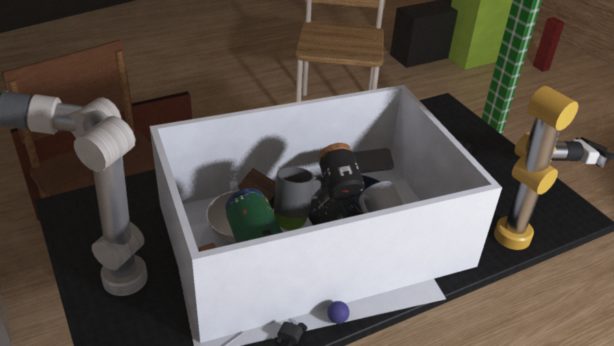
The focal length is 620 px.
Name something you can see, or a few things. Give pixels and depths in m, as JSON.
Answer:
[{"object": "mug", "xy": [295, 193], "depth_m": 1.206}, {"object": "jar", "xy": [340, 171], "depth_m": 1.218}, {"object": "plug", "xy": [289, 333], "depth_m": 1.134}, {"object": "ball", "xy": [338, 312], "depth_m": 1.161}]

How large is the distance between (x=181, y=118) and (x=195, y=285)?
1799mm

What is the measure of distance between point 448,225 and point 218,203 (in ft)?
1.657

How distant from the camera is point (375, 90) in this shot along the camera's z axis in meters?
1.447

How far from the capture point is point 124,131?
1.024 meters

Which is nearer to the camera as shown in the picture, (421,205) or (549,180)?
(421,205)

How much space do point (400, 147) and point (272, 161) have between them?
32.2 cm

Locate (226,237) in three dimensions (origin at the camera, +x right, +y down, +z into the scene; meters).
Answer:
(-0.168, 0.135, 1.288)

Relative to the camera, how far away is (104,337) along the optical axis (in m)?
1.142

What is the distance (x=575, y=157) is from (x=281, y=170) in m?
0.696

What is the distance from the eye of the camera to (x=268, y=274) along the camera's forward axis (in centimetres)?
109.2

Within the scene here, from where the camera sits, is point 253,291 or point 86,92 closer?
point 253,291

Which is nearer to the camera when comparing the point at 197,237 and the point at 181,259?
the point at 181,259

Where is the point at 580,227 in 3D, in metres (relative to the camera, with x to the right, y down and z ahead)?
(0.637, 0.127, 1.439)

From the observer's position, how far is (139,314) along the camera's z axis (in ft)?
3.891

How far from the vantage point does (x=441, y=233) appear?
1.204 m

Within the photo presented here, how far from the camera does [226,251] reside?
1.020 m

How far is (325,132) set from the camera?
4.775ft
